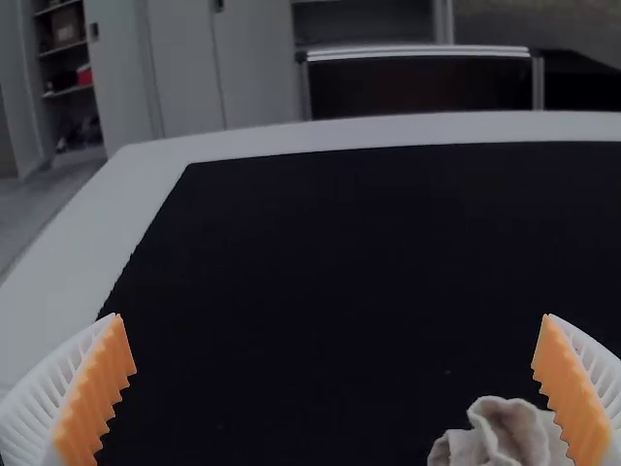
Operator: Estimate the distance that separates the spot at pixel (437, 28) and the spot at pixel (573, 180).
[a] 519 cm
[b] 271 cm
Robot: [b] 271 cm
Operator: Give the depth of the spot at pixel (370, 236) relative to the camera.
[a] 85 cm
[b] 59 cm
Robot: [b] 59 cm
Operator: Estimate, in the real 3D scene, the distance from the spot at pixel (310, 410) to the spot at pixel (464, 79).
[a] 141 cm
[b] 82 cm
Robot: [a] 141 cm
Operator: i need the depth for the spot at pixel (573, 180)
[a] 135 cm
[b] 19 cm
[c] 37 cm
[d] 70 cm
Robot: [d] 70 cm
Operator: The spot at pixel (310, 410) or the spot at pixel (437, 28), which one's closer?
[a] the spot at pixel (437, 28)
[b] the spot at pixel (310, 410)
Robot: [b] the spot at pixel (310, 410)
